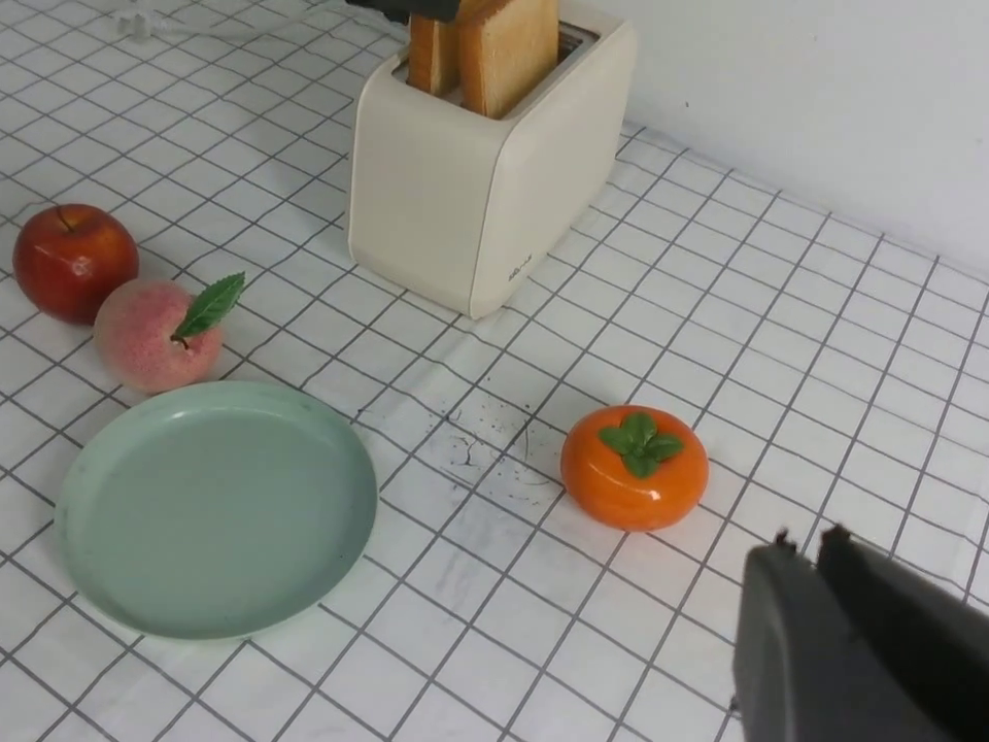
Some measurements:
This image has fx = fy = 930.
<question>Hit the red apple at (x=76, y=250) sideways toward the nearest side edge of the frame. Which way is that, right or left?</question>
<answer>Left</answer>
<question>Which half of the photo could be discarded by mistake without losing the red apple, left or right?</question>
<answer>Right</answer>
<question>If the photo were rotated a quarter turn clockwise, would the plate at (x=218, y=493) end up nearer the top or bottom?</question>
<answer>Top</answer>
